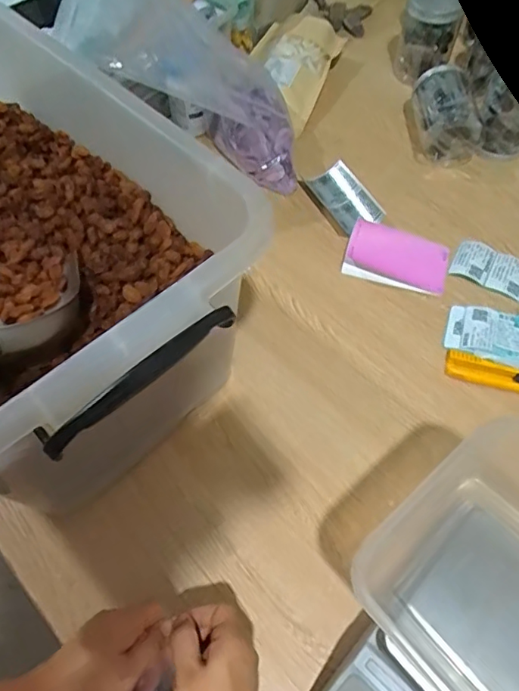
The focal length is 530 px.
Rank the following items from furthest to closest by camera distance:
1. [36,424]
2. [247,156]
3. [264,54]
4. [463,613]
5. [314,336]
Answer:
[264,54] → [247,156] → [314,336] → [463,613] → [36,424]

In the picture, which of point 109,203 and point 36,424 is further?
point 109,203

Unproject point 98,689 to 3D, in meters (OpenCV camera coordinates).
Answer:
(-0.111, 0.238, 0.369)

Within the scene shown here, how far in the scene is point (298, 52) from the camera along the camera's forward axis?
2.672 ft

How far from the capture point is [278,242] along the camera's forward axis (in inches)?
27.48

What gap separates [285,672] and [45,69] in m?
0.669

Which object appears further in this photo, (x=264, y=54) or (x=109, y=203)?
(x=264, y=54)

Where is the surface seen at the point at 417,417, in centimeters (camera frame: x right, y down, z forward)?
(17.2, 7.8, 57.8)

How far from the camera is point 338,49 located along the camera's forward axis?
2.781 ft

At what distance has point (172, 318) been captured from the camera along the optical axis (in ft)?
1.172

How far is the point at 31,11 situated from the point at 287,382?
69.3 cm

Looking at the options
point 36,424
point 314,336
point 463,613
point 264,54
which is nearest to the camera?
point 36,424

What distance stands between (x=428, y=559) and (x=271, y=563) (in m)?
0.152

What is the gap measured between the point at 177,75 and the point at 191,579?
568 mm

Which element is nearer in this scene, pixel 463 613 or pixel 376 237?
pixel 463 613

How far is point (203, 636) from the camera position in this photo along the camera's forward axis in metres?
0.433

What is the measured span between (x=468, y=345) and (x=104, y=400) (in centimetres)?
44.3

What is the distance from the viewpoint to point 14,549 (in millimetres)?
526

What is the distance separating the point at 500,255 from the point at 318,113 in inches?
13.89

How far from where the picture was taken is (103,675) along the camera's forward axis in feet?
1.224

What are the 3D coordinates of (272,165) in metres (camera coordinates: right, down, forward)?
(0.018, -0.241, 0.715)

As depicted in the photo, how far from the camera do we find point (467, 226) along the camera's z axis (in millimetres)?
700

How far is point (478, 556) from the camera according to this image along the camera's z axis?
0.440 metres
